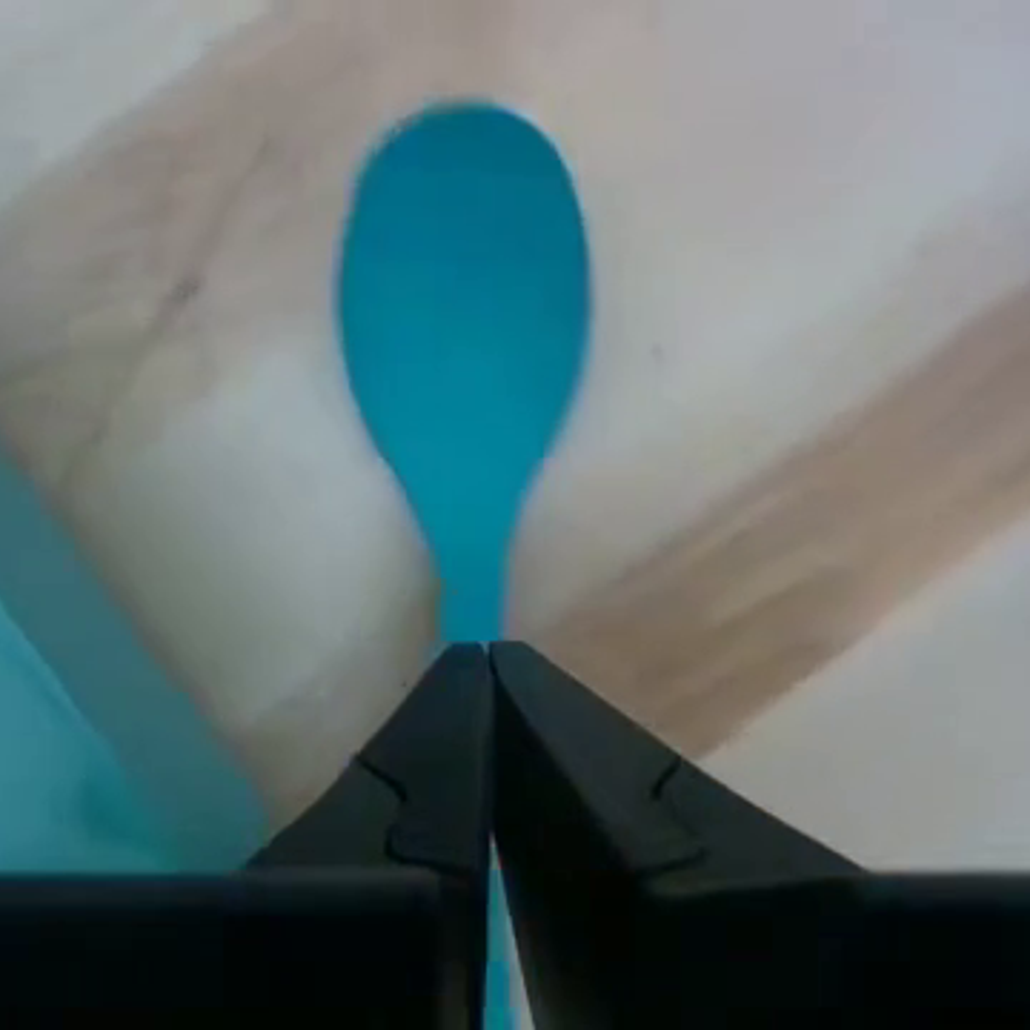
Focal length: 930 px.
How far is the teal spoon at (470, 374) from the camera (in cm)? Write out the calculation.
Actual size ≈ 3.5 cm
Edges: (347, 374), (582, 374)
Size in pixels = 582 − 347 = 235 px
Distance from the camera = focal length × actual size ÷ size in pixels = 930 × 3.5 ÷ 235 = 13.9 cm
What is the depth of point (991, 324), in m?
0.14
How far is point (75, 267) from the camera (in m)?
0.14
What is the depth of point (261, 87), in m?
0.14
